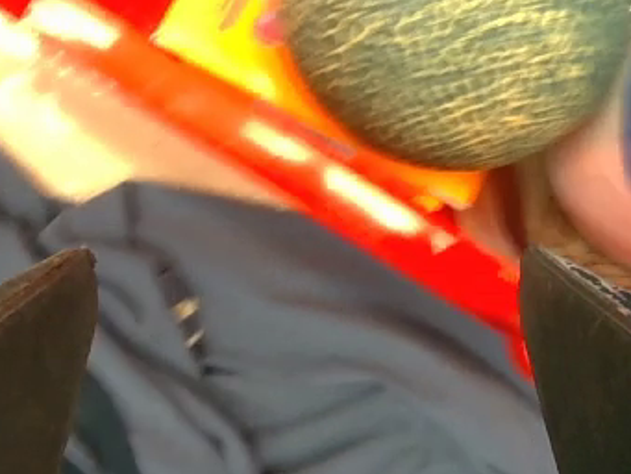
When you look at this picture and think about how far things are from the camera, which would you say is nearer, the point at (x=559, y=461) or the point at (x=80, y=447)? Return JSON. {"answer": "point at (x=559, y=461)"}
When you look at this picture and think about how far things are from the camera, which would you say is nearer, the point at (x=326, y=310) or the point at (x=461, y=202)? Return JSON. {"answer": "point at (x=461, y=202)"}
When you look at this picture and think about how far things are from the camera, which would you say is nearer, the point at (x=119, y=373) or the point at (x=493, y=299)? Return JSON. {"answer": "point at (x=493, y=299)"}
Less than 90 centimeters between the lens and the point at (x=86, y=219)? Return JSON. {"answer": true}
